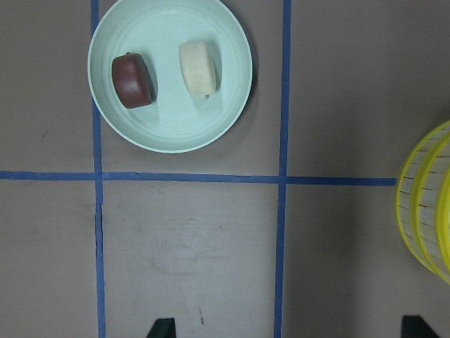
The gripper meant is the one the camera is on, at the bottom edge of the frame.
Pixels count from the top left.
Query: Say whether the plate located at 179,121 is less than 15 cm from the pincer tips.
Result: No
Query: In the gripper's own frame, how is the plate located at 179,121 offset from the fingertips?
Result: Left 11.1 cm, then up 11.5 cm, then forward 32.4 cm
